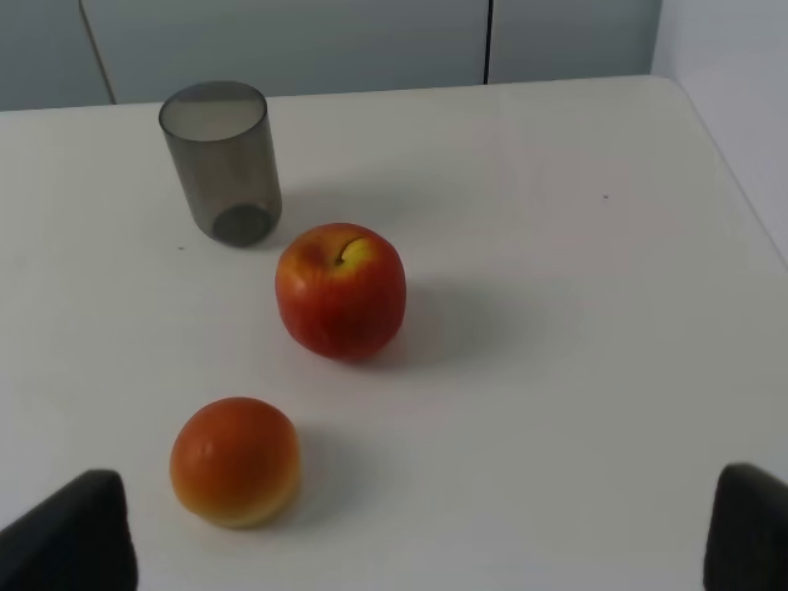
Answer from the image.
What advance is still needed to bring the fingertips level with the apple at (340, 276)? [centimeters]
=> 28.8 cm
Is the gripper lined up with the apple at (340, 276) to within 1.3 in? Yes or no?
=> no
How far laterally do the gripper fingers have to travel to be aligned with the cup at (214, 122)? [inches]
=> left by 4.8 in
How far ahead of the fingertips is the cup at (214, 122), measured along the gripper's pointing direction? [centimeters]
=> 41.6 cm
